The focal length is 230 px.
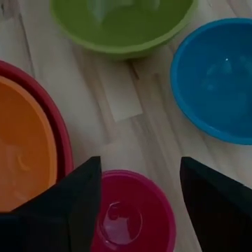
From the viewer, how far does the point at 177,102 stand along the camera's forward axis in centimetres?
24.9

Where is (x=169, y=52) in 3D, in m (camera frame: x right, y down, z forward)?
(0.064, -0.109, 0.340)

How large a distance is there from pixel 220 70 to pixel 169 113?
8.8 cm

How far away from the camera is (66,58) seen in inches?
13.75

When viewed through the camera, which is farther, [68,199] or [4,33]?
[4,33]

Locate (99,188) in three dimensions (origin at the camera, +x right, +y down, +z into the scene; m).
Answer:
(-0.011, 0.026, 0.095)

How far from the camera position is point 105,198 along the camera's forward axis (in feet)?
0.892

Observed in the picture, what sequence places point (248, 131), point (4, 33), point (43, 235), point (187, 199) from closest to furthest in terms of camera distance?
point (43, 235)
point (187, 199)
point (248, 131)
point (4, 33)

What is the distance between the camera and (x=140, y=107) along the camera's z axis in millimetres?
319

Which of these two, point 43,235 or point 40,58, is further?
point 40,58

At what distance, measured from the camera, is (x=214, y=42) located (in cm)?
28.8

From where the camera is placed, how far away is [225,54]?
299mm

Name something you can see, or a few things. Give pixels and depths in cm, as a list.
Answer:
- magenta bowl [131,214]: 27.5 cm

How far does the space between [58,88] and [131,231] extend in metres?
0.221

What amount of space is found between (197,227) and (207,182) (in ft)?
0.070

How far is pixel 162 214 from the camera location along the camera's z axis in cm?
24.0

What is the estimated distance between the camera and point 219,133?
238 mm

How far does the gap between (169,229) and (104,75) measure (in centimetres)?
22.3
